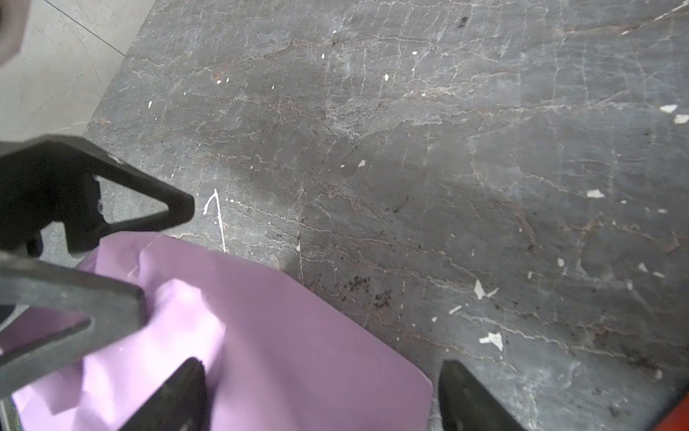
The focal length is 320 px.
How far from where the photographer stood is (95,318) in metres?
0.105

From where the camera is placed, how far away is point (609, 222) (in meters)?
0.173

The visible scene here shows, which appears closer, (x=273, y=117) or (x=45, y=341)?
(x=45, y=341)

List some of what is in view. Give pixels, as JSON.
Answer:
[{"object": "paper", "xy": [282, 351]}]

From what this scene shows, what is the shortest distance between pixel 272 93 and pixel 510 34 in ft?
0.671

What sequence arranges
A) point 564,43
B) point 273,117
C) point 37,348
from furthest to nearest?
point 273,117 > point 564,43 > point 37,348

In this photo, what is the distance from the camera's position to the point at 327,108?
0.884 ft

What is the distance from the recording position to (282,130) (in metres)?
0.287

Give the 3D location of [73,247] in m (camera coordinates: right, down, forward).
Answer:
(-0.164, 0.018, 0.186)

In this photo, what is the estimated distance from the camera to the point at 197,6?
16.22 inches

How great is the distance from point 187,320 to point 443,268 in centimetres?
14.6

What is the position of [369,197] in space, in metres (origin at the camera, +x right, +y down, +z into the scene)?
(0.017, -0.013, 0.233)

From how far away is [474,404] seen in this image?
3.38 inches

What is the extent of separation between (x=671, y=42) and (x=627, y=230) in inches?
3.97

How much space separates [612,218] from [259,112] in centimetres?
27.5

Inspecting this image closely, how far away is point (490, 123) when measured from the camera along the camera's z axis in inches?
8.21

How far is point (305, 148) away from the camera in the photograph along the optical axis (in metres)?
0.270

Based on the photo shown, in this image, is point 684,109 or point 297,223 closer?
point 684,109
